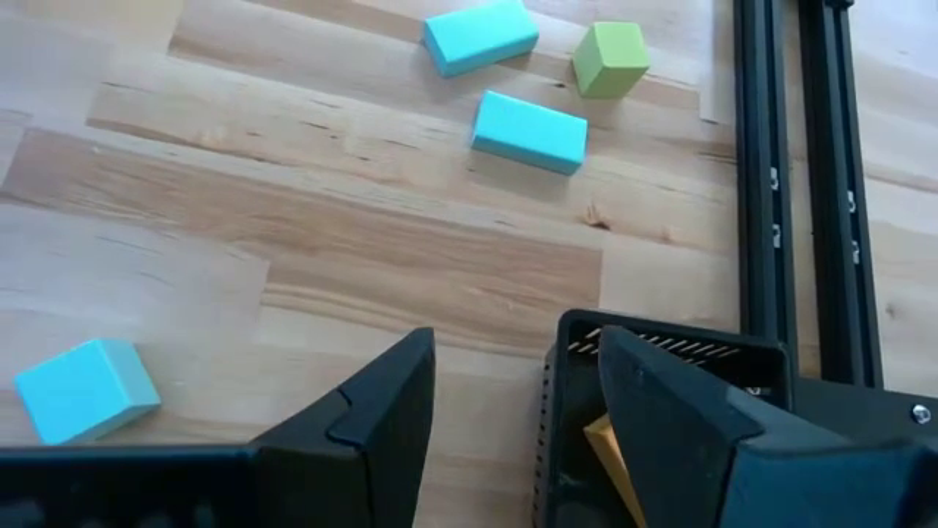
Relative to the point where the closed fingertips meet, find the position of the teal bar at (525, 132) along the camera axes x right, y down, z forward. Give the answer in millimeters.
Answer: (15, -91, 152)
